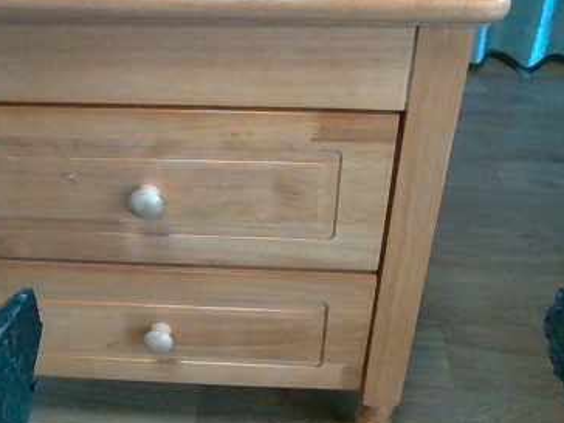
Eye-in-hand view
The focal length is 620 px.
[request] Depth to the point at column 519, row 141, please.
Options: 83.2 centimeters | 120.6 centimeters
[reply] 120.6 centimeters
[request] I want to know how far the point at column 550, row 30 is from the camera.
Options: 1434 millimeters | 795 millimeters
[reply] 1434 millimeters
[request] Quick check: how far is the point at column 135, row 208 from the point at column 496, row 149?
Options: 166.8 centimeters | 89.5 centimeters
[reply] 89.5 centimeters
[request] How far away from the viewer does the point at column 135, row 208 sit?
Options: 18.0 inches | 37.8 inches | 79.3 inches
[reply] 18.0 inches
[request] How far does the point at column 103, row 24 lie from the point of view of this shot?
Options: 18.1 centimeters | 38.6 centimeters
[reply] 38.6 centimeters
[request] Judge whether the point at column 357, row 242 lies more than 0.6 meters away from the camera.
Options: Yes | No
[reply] No
